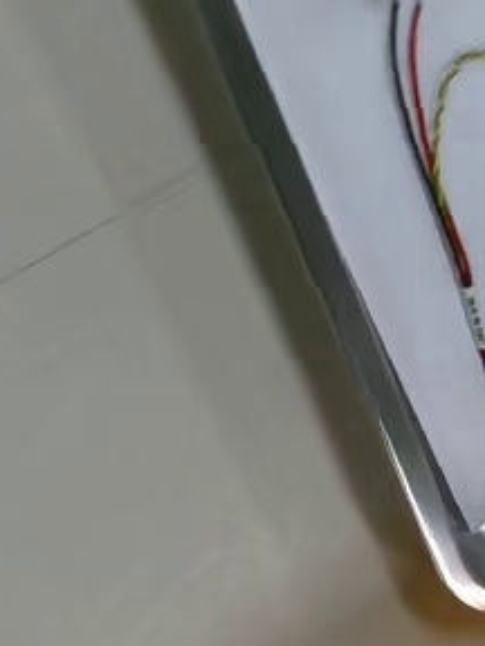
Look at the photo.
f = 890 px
Input: Is the spot at <436, 104> further back in the scene than the spot at <79, 117>?
A) No
B) Yes
Output: B
Input: In this picture, how far from the camera is the spot at <209, 611>?
A) 51.6 cm
B) 30.0 cm
Output: B
Input: Tell me how far into the scene the spot at <95, 164> sits, measured from the camera.
A) 38.9 cm
B) 27.7 cm
Output: B
Input: Where along the depth axis is the spot at <203, 492>, counting from the camera?
A) 52.6 cm
B) 29.7 cm
C) 93.2 cm
Output: B
